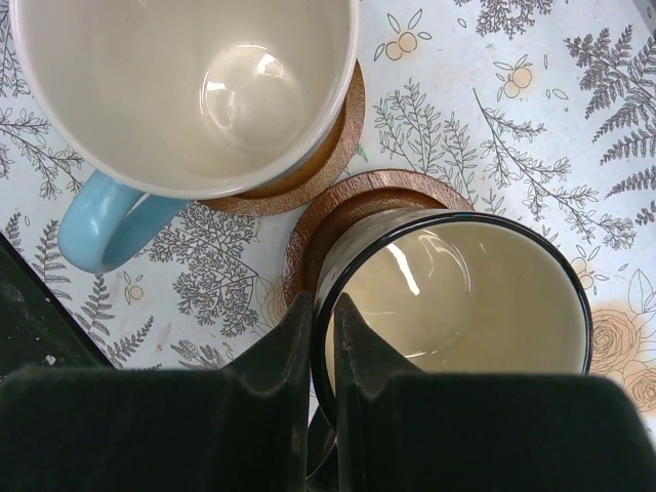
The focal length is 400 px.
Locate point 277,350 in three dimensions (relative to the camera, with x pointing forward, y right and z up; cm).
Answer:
(9.0, -1.1, -2.2)

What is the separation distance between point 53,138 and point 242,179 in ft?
0.536

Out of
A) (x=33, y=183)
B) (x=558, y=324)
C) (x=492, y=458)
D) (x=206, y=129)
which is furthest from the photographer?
(x=33, y=183)

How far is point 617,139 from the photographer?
209 mm

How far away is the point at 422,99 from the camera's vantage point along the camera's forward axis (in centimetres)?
20.5

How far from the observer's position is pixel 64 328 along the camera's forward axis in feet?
0.737

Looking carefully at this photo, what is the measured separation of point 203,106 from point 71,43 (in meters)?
0.086

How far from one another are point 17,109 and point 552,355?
0.886 feet

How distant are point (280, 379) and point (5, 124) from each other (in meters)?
0.223

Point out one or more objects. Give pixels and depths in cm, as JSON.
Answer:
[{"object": "cream mug", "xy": [461, 297], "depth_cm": 19.8}, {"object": "light blue mug", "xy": [186, 83], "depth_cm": 17.5}]

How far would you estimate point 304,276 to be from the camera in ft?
0.702

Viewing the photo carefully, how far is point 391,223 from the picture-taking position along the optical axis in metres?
0.140

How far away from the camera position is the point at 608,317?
8.83 inches

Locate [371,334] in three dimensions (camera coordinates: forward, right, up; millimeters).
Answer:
(102, 11, -21)

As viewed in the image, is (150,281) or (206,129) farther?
(150,281)

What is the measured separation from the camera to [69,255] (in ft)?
0.375

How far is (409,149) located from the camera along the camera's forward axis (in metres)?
0.209

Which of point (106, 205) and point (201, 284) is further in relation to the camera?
point (201, 284)
